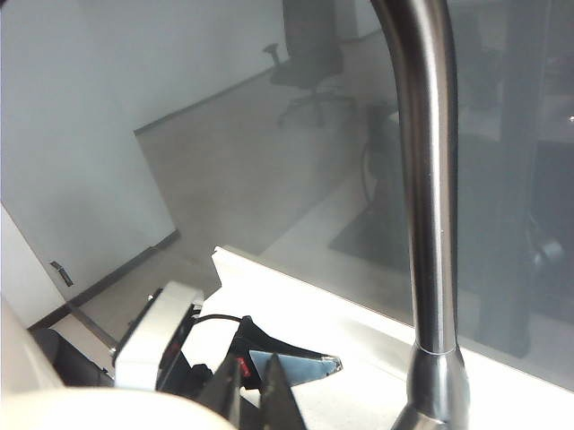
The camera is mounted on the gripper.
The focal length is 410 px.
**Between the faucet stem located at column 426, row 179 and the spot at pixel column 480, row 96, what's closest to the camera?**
The faucet stem located at column 426, row 179.

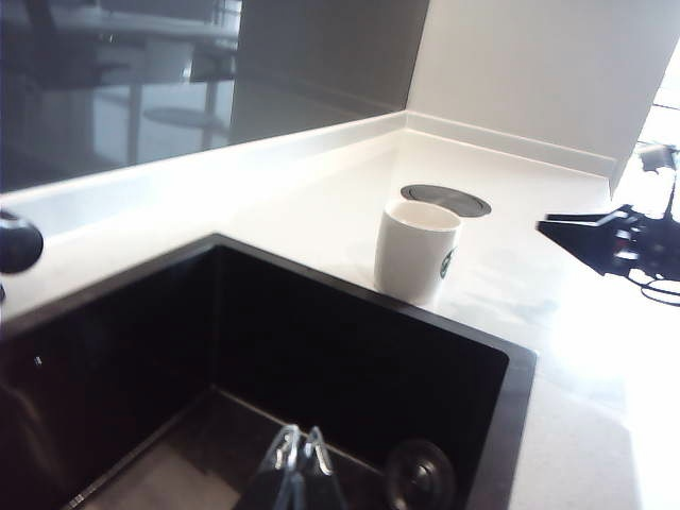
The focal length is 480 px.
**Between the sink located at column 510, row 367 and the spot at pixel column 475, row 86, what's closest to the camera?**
The sink located at column 510, row 367.

